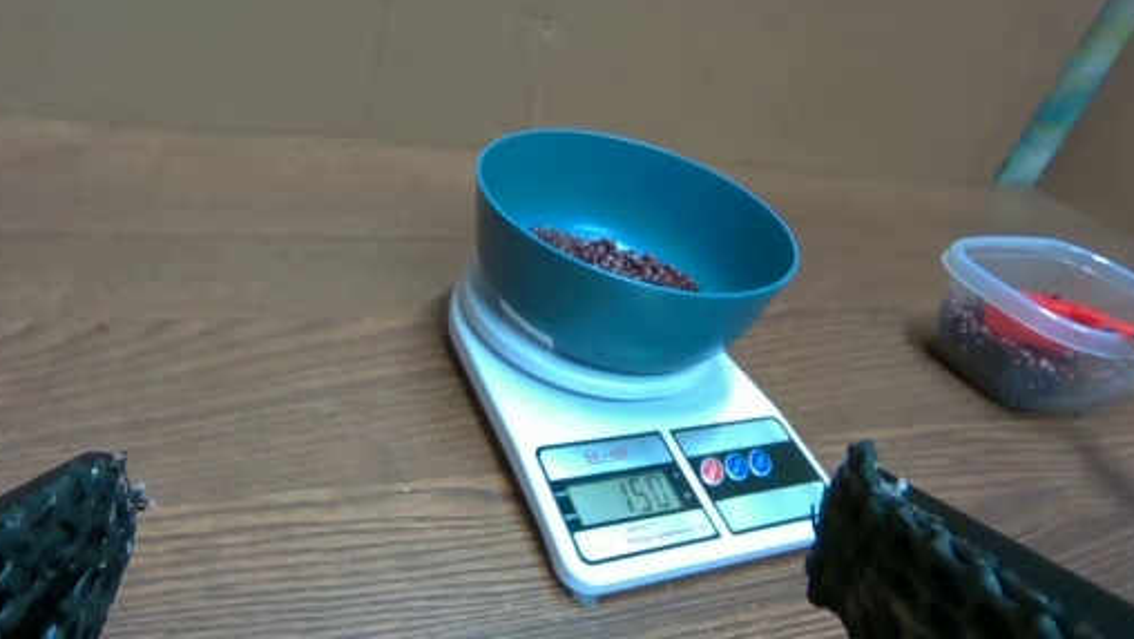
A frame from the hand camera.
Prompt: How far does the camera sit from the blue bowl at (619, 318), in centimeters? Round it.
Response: 32cm

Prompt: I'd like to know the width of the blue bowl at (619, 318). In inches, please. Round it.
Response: 6in

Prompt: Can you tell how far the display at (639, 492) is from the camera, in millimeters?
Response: 318mm

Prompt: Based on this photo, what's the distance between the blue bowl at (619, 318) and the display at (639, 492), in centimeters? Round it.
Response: 8cm

